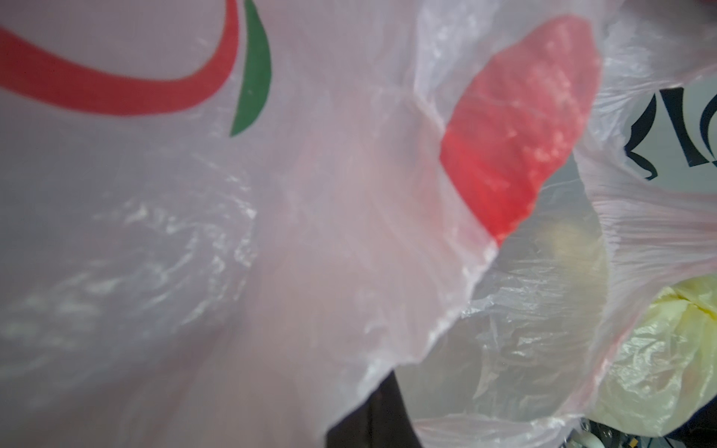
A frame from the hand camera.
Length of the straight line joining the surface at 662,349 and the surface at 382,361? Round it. approx 20 cm
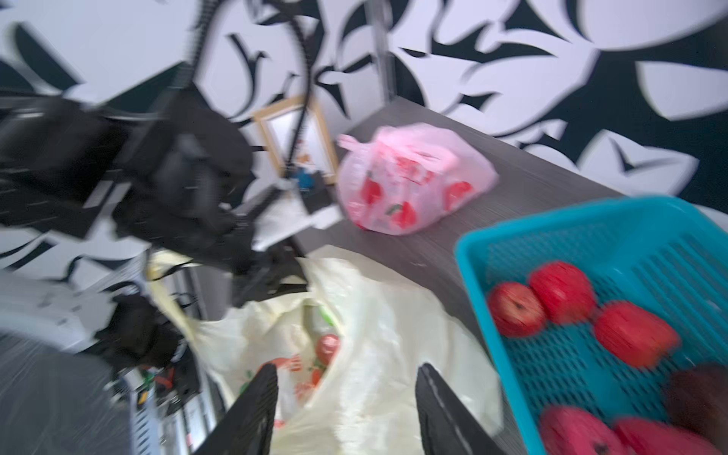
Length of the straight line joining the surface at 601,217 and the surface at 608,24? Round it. approx 27 cm
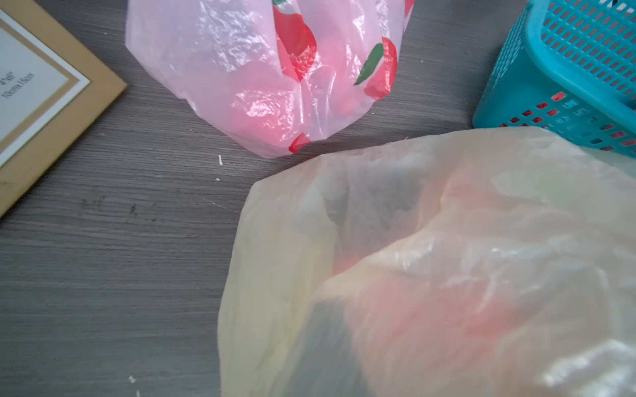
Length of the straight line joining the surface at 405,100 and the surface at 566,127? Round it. approx 14 cm
